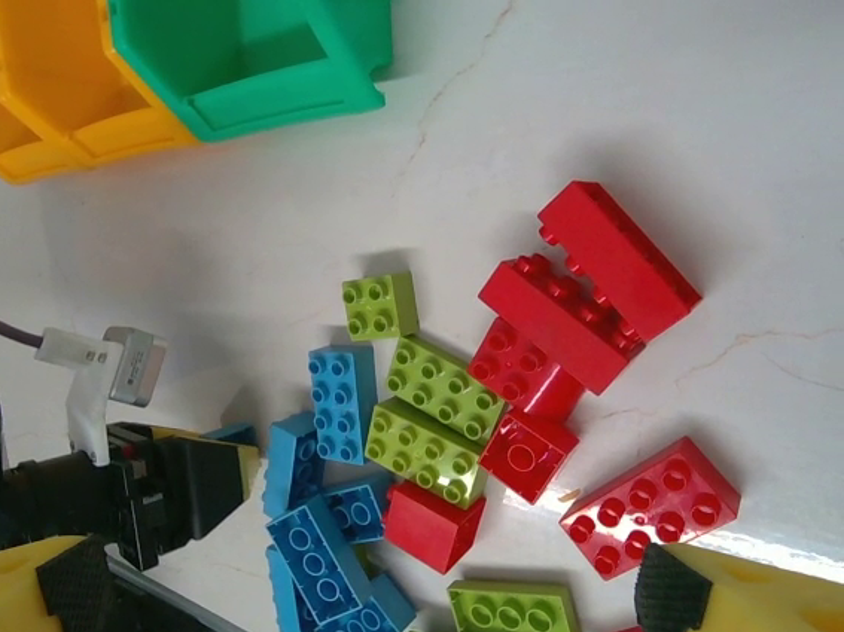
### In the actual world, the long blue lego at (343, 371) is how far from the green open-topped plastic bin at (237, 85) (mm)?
roughly 151 mm

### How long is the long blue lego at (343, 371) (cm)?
6.4 cm or so.

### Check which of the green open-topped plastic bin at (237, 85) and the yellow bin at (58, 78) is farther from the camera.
The yellow bin is further away.

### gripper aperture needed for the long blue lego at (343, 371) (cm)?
Maybe 3.4 cm.

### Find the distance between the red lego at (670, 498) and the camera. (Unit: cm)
23.0 cm from the camera.

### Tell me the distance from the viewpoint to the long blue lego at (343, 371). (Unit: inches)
12.3 in, roughly.

